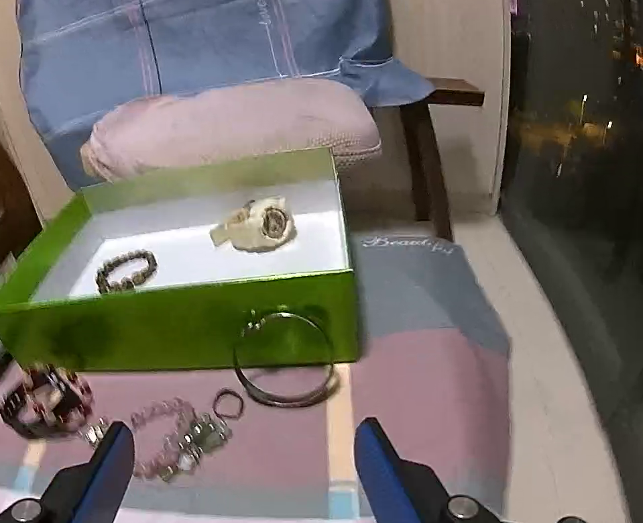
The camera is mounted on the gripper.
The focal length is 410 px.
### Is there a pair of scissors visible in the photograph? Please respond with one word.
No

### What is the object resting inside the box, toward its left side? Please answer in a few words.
A dark beaded bracelet

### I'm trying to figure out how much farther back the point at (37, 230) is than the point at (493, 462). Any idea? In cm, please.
The gap is 15.9 centimeters.

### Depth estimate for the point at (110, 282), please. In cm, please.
I'd estimate 35.0 centimeters.

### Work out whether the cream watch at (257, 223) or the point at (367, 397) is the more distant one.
The cream watch at (257, 223).

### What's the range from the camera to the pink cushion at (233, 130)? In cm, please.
45.5 centimeters.

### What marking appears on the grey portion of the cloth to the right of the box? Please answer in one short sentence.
The word "Beautiful" appears there in pale, cursive-style lettering.

